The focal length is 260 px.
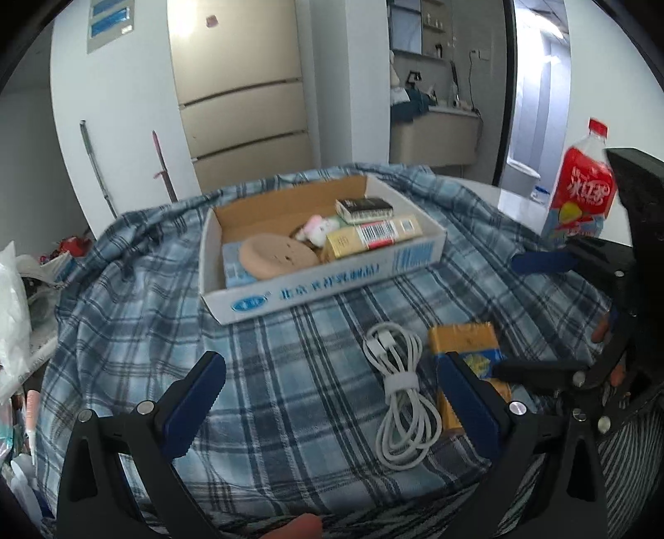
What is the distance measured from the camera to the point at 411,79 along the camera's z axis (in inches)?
51.32

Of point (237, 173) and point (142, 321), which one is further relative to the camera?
point (237, 173)

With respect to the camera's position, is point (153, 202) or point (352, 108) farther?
point (153, 202)

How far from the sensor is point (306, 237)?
29.4 centimetres

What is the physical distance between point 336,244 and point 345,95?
123.5cm

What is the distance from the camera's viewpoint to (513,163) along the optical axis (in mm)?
1766

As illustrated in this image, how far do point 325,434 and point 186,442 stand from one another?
104 millimetres

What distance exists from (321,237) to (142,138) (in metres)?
1.521

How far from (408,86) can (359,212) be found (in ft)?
5.812

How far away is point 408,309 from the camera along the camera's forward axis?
0.726 feet

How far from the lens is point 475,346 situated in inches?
6.43

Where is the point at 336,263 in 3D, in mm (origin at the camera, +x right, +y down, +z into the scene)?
(3, -13, 211)

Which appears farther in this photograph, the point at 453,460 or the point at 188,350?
the point at 188,350

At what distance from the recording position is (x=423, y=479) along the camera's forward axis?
0.113 meters

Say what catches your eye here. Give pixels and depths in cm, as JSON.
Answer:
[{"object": "cardboard tray", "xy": [315, 286], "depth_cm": 22.0}, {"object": "blue plaid cloth", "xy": [290, 352], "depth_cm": 19.4}]

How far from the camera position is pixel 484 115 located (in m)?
1.388

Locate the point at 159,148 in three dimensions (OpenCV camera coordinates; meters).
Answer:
(-0.822, -0.622, 0.882)

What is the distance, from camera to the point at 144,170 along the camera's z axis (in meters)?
1.122
